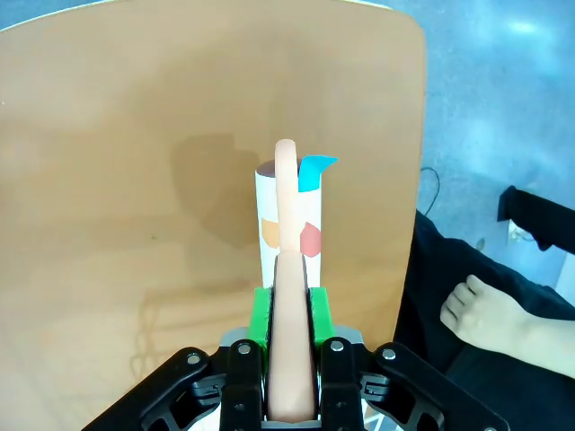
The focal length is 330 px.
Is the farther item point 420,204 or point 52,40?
point 420,204

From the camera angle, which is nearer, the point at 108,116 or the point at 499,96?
the point at 108,116

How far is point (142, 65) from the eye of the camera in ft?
0.660

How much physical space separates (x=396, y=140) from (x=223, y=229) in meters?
0.177

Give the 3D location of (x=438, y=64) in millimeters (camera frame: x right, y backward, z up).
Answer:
(645, -1169, 663)

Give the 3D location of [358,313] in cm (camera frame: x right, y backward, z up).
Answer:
(7.9, -34.6, -10.4)

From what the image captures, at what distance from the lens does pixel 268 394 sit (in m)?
0.096

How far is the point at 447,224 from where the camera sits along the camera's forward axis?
1481 mm

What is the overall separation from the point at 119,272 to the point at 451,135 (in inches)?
56.90

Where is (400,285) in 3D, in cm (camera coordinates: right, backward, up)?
(13.0, -35.3, -7.4)

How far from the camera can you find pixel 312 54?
0.237m

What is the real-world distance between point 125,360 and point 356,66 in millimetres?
349

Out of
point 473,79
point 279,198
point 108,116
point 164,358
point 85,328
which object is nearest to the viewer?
point 279,198

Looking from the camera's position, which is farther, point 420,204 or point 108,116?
point 420,204

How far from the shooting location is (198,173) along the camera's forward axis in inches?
9.55

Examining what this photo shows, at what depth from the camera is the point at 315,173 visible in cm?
17.3

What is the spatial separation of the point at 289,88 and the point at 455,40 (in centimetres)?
136.4

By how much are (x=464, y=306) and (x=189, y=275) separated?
36.7cm

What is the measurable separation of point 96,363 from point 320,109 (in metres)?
0.321

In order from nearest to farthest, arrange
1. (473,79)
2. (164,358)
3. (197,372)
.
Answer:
(197,372) → (164,358) → (473,79)

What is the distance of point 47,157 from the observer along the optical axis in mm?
198

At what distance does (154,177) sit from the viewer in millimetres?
233

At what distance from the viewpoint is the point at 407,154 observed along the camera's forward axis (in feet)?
0.973
